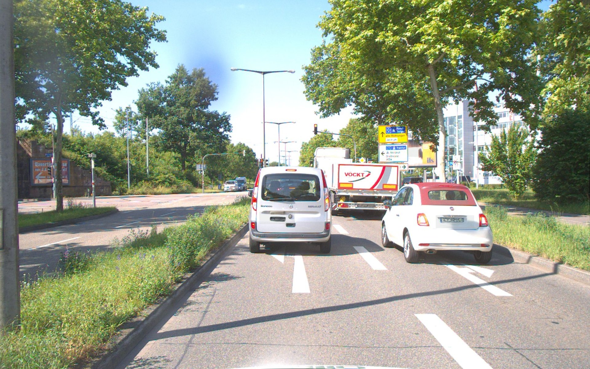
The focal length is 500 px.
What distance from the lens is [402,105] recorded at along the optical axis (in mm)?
35442

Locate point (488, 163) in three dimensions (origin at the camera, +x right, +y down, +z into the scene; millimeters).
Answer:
(12490, -1147, 32847)

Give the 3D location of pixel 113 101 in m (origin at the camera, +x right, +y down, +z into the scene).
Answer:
(-10.88, -4.42, 28.90)

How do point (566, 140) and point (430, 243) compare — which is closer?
point (430, 243)

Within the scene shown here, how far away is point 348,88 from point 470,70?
457 inches

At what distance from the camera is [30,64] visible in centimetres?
2018

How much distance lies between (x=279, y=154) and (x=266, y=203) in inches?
2662

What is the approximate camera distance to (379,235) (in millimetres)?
14345

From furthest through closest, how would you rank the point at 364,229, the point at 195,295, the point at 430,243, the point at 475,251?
the point at 364,229 → the point at 475,251 → the point at 430,243 → the point at 195,295

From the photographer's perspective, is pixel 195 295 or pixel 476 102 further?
pixel 476 102

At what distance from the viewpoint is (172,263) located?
652 centimetres

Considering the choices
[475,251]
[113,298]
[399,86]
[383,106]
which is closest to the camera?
[113,298]

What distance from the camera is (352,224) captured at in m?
17.6

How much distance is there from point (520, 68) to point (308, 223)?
705 inches

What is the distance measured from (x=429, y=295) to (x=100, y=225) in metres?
16.0

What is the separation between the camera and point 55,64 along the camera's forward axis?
73.5 feet

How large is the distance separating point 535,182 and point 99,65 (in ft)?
77.6

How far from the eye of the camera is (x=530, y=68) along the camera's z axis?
827 inches

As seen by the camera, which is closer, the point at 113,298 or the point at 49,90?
the point at 113,298

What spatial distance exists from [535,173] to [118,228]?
21.8 metres

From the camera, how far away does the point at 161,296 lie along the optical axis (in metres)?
5.83

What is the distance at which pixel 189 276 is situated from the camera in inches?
283

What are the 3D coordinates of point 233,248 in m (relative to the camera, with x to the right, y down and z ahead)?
(-1.51, 1.44, 11.27)
